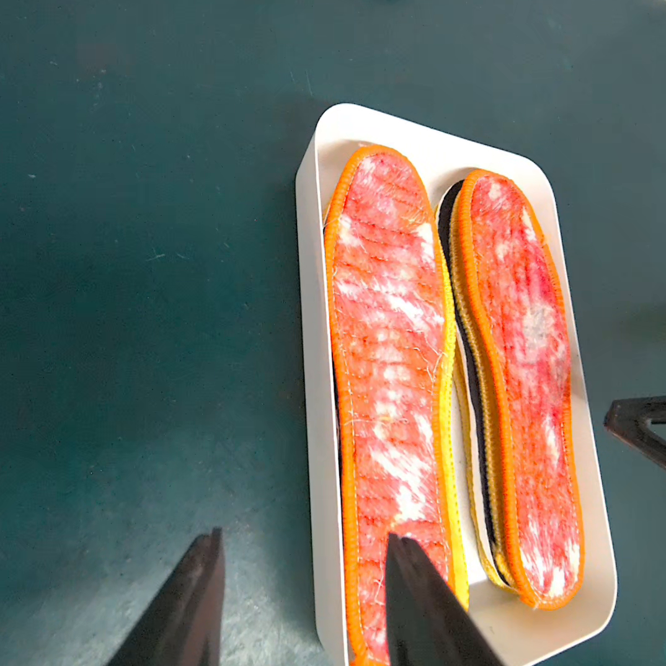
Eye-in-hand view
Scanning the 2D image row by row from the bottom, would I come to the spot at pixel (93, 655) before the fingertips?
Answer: yes
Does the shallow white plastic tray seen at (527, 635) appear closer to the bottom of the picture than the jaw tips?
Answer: yes
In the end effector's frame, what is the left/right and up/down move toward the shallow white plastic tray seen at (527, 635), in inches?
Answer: right 4.6in; down 6.0in
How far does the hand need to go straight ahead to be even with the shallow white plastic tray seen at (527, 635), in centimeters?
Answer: about 6.8cm
